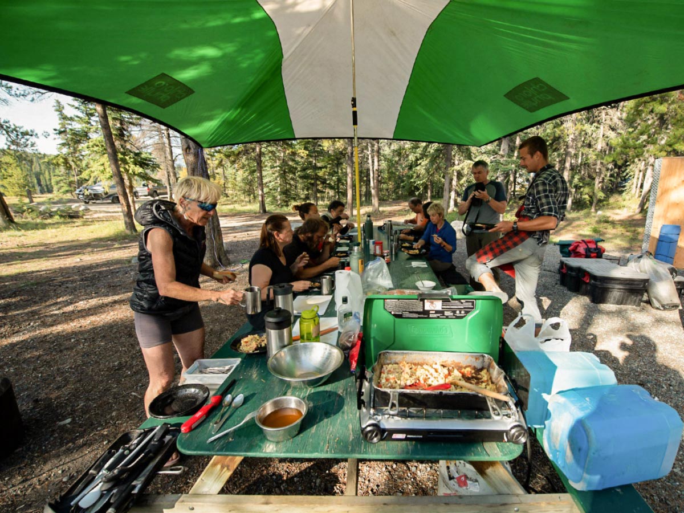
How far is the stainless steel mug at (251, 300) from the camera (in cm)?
218.0
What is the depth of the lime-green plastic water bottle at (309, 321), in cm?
196.7
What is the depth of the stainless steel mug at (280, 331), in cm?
185.5
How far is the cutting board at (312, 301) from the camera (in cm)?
288.7
